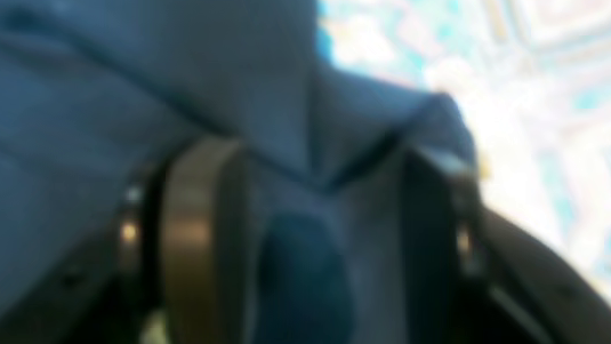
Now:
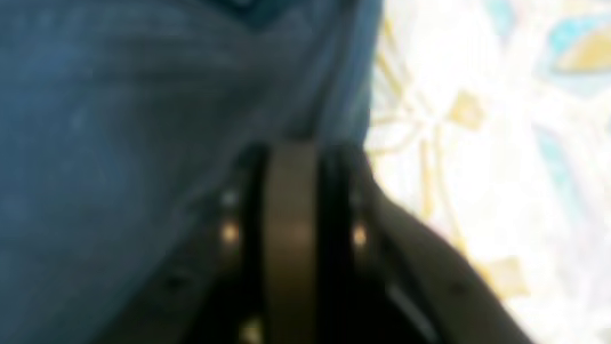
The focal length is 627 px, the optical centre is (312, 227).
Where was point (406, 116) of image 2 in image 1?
hidden
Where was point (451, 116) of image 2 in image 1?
hidden
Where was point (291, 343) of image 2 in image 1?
moved
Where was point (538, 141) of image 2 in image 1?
hidden
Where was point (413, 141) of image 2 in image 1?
hidden
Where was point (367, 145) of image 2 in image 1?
hidden
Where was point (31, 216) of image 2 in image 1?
out of view
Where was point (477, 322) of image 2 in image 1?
on the gripper
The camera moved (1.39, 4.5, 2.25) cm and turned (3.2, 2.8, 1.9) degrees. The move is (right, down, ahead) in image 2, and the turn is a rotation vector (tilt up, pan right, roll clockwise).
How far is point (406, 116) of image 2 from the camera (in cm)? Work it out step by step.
Same point in image 1: hidden, so can't triangulate
Depth by eye ≈ 12.1 cm
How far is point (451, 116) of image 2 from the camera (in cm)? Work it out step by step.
Same point in image 1: hidden, so can't triangulate
Depth by eye ≈ 12.0 cm
